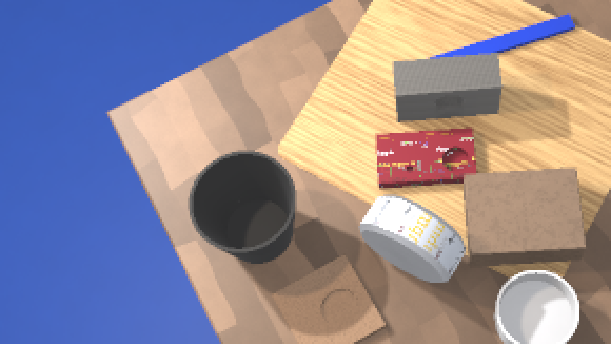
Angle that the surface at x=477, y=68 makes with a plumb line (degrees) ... 90
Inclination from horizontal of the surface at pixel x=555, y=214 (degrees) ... 0
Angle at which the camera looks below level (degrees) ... 67
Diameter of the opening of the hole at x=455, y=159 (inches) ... 0.9
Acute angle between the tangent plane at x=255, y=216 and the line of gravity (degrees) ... 90
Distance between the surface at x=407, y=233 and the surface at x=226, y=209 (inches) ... 7.0
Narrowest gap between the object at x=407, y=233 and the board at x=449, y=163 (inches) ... 1.2
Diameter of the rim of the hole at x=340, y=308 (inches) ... 1.3
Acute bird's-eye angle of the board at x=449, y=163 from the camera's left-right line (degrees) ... 1
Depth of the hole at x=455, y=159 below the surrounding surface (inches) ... 0.3
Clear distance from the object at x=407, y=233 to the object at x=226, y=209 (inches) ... 2.1
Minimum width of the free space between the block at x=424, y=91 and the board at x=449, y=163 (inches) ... 0.6
